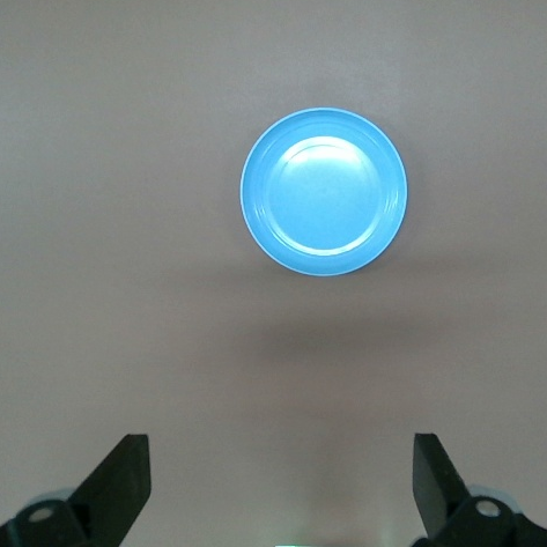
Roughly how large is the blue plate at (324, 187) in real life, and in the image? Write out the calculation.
Real size ~ 19.7 cm
Edge pixels: (323, 108), (323, 275)
Apparent size = 275 - 108 = 167 px
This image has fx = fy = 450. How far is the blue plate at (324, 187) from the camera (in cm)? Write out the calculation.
Depth = focal length * real size / apparent size = 450 * 19.7 / 167 = 53.1 cm
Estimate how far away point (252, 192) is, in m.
0.541
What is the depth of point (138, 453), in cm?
14.0
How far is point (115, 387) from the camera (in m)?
0.630
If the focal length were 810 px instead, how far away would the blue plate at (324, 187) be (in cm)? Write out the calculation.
Depth = focal length * real size / apparent size = 810 * 19.7 / 167 = 95.6 cm
